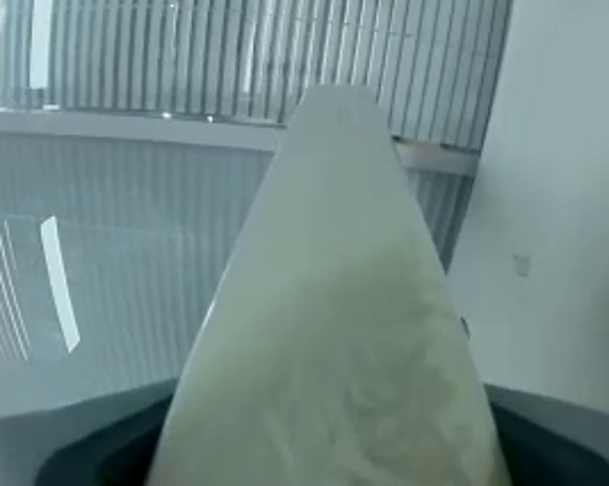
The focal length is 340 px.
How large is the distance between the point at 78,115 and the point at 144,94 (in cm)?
10.5

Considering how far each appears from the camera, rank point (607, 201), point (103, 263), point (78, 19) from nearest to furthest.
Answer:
point (607, 201), point (78, 19), point (103, 263)

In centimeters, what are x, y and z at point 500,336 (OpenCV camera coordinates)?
(23.0, 11.6, 37.0)

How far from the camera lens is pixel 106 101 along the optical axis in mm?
440

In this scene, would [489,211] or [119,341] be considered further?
[119,341]

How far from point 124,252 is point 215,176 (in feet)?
0.681

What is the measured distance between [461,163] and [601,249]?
26.4cm

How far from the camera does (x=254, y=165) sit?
0.484m

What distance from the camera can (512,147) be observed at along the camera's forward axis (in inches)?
14.19

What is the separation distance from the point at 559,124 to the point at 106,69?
1.890 feet

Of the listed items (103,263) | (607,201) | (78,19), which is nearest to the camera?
(607,201)

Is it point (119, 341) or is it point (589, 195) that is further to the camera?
point (119, 341)

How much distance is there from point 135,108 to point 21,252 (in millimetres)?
355

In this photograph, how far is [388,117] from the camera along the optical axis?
447mm

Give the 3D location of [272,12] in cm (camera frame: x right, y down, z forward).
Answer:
(-4.7, -29.8, 39.1)

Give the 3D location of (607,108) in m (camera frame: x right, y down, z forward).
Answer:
(0.262, -0.111, 0.218)

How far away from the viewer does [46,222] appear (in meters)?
0.519

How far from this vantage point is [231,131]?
44.7cm

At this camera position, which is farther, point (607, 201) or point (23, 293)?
point (23, 293)

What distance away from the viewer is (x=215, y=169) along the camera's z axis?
0.487 m

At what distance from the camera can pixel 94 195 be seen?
0.501m

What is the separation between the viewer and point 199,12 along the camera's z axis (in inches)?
15.41

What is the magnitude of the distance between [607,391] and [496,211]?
247 mm
